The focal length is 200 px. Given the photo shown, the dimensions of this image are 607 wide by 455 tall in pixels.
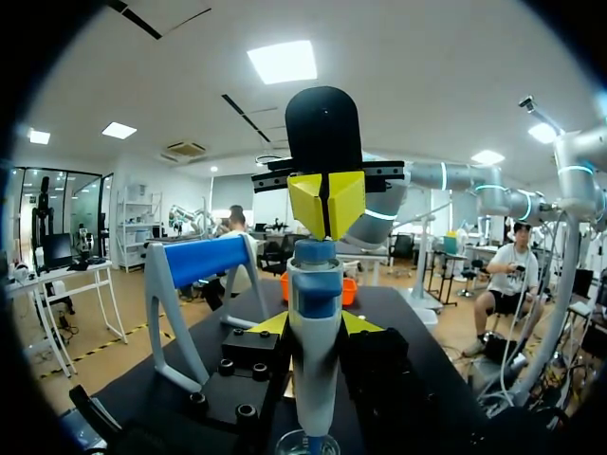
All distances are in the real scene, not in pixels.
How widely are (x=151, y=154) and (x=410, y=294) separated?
19.049 ft

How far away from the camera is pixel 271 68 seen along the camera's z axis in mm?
1424

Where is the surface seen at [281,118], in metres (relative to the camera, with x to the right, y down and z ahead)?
(-0.492, -1.815, 2.677)

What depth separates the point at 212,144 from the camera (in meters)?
3.428

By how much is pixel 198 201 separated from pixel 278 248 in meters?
3.692

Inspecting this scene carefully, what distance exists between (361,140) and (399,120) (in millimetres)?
1049

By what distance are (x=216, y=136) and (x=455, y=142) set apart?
4.420 m

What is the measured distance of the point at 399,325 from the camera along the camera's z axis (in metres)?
0.555

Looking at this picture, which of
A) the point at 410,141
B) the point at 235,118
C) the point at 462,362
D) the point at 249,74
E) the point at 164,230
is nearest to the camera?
the point at 462,362

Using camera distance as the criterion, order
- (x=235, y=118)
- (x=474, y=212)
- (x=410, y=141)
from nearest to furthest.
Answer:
(x=235, y=118), (x=410, y=141), (x=474, y=212)

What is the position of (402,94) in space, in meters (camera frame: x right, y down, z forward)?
(1.075, -1.729, 1.802)

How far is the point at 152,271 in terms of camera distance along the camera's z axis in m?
0.221

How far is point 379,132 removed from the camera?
9.856 feet

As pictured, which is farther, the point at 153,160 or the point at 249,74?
the point at 153,160

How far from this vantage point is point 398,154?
3.819 meters

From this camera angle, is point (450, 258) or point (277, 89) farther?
point (450, 258)

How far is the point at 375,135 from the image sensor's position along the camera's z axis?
3.131 metres

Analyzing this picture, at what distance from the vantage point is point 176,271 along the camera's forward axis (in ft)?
0.847

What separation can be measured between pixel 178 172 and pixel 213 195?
4.858 feet

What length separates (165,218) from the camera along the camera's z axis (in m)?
4.215

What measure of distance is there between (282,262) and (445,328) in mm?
2595

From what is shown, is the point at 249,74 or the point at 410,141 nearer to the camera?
the point at 249,74

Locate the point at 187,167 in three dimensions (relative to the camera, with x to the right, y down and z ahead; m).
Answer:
(-3.331, -1.856, 4.340)
